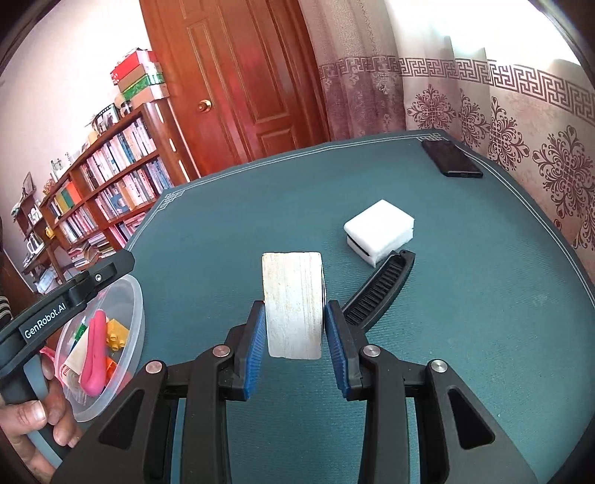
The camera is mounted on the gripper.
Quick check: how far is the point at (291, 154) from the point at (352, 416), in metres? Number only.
0.502
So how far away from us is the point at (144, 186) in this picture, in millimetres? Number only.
1094
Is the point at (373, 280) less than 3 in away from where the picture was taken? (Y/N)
N
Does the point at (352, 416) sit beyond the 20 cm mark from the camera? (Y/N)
N
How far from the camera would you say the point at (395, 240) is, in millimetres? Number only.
206
